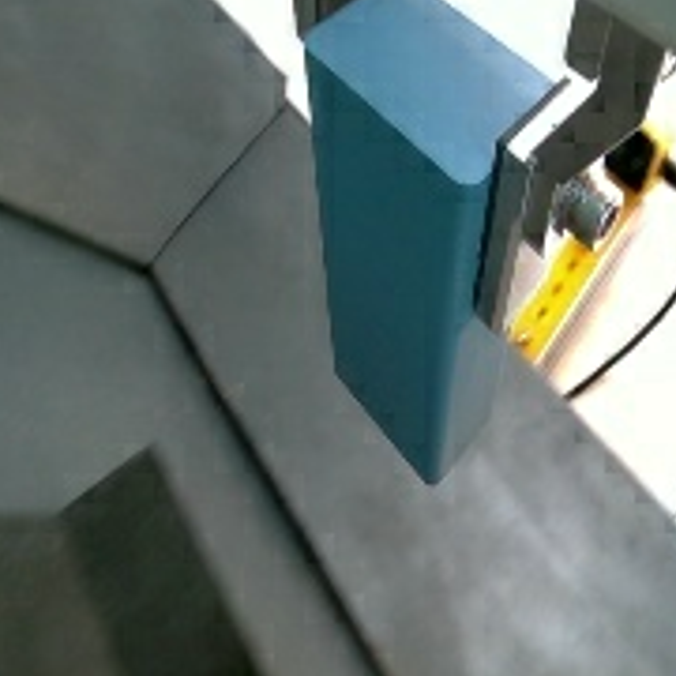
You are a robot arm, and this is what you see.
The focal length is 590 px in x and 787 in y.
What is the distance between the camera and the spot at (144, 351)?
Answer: Close to 39.4 cm.
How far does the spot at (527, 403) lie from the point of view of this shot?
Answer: Approximately 41.1 cm.
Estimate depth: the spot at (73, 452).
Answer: It's 28.1 cm away.
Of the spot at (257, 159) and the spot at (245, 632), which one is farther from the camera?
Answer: My answer is the spot at (257, 159).
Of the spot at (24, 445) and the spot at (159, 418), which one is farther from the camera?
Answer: The spot at (159, 418) is the farther one.
